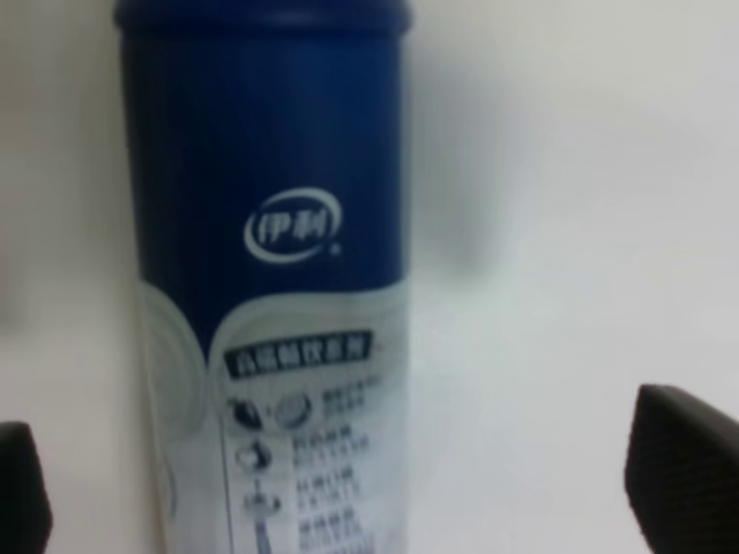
<question>What's the z-distance of the surface at (248,412) from the camera? Use centimetres. Number only.</question>
<answer>11.2</answer>
<question>What is the distance between the camera and the surface at (543,519)? Use centimetres. Number only.</question>
<answer>18.8</answer>
<question>From the camera's viewpoint, is the surface at (428,448) closer in than the bottle at (274,278)?</question>
<answer>No.</answer>
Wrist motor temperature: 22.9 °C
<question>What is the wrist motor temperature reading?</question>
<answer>22.9 °C</answer>
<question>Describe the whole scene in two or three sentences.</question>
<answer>A blue and white cylindrical container with Chinese writing and an oval logo is on a pale, plain surface. Dark, rounded shapes, probably the gripper's fingers, show at the lower left and right edges. The picture is rather blurry.</answer>
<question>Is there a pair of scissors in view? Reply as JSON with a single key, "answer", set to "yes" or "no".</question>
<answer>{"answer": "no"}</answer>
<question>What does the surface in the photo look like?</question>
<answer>A plain, pale, whitish surface</answer>
